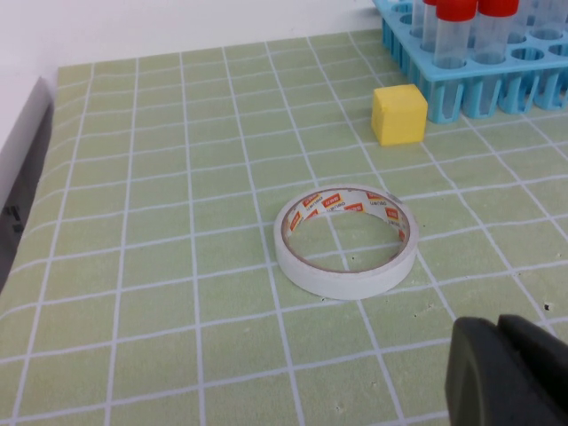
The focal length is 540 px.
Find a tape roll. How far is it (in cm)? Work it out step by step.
Pixel: (335, 284)
Edge pixels: (275, 242), (417, 242)
Size in the image = 417 - 275 = 142 px
Physical size ~ 9.1 cm
Depth = focal length * physical size / size in the image = 540 * 9.1 / 142 = 34.6 cm
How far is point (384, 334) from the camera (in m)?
0.314
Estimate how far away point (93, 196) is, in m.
0.441
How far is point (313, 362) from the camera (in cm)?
30.2
